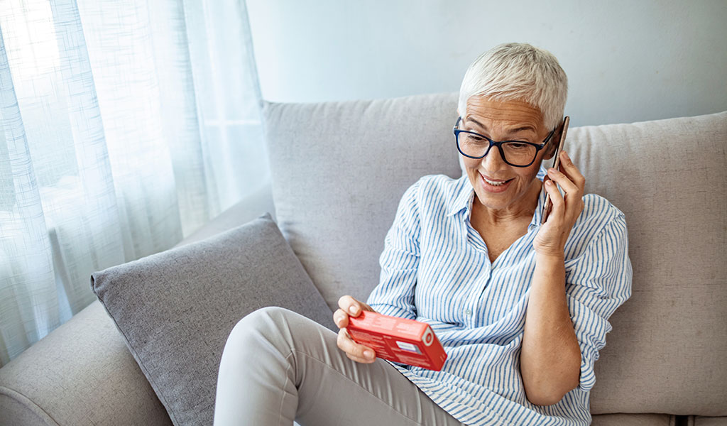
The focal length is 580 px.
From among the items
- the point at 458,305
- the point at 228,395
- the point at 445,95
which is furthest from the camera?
the point at 445,95

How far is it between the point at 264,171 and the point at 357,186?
0.80 m

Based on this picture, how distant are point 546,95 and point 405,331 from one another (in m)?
0.55

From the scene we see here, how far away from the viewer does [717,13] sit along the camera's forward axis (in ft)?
5.17

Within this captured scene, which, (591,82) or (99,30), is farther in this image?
(591,82)

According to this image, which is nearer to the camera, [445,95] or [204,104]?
[445,95]

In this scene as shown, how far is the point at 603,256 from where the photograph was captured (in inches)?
46.1

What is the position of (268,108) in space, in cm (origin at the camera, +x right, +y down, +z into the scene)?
(-28, -31, 171)

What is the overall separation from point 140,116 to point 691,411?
159 cm

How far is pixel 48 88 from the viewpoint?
4.32 ft

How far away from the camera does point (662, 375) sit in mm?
1305

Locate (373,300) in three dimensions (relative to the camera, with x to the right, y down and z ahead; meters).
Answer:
(0.02, 0.21, 1.38)

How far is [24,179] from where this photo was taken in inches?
49.2

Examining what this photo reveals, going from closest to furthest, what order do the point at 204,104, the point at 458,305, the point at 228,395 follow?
the point at 228,395 < the point at 458,305 < the point at 204,104

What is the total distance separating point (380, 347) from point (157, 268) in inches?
22.5

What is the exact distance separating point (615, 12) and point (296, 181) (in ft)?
3.39

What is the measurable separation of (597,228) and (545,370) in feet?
1.03

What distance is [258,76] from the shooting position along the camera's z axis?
2.10 m

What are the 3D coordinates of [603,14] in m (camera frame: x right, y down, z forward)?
(0.69, -0.57, 1.66)

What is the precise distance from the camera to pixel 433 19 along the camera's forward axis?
1829 mm

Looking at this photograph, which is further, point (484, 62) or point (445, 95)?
point (445, 95)

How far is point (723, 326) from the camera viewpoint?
1.28m

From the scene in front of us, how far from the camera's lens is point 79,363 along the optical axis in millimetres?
1173
